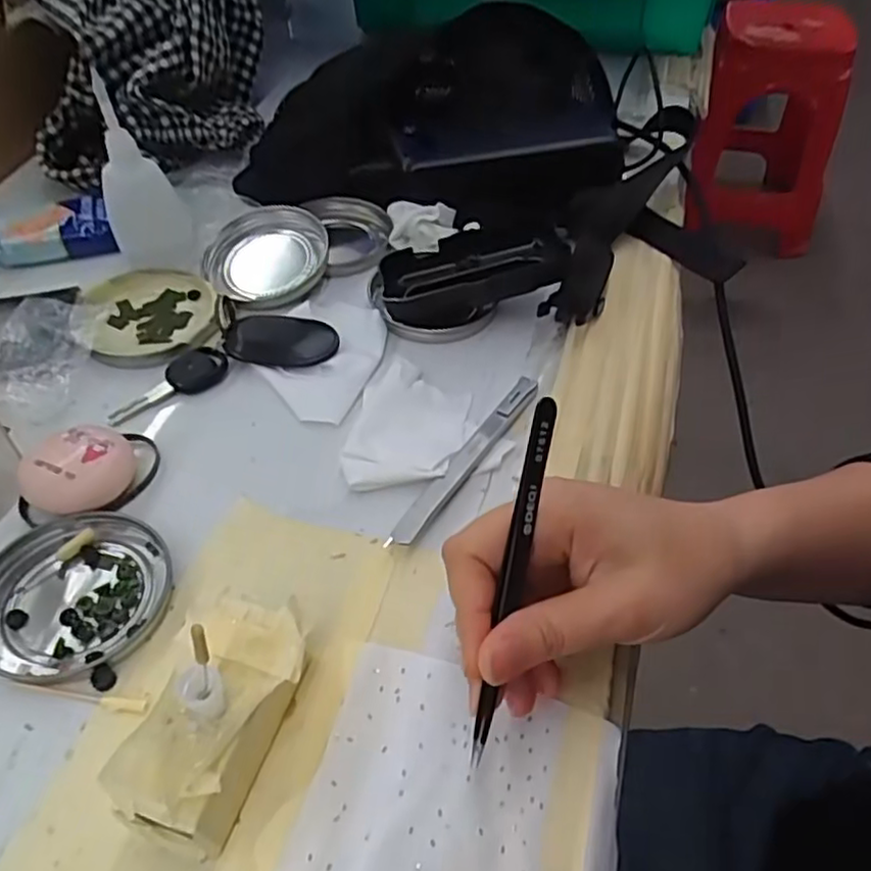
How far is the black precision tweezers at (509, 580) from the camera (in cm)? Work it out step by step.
Opposite edges: (549, 396), (475, 766)
Real span across the line of sight ≈ 13.3 cm
Apparent span = √((549 - 475)² + (766 - 396)²) = 377 px
Focal length ≈ 690 px
Distance from the camera = focal length · real span / apparent span = 690 · 13.3 / 377 = 24.3 cm
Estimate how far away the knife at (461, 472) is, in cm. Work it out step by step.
Opposite edges: (536, 380), (392, 546)
Real span across the line of sight ≈ 11.0 cm
Apparent span = √((536 - 392)² + (546 - 380)²) = 220 px
Distance from the camera = focal length · real span / apparent span = 690 · 11.0 / 220 = 34.5 cm
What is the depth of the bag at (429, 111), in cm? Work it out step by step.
Opposite edges: (239, 171), (623, 168)
Real span across the line of sight ≈ 27.9 cm
Apparent span = √((623 - 239)² + (171 - 168)²) = 384 px
Distance from the camera = focal length · real span / apparent span = 690 · 27.9 / 384 = 50.1 cm
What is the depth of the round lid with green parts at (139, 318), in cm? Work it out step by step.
Opposite edges: (77, 308), (217, 308)
Real span across the line of sight ≈ 8.2 cm
Apparent span = 217 - 77 = 140 px
Distance from the camera = focal length · real span / apparent span = 690 · 8.2 / 140 = 40.4 cm
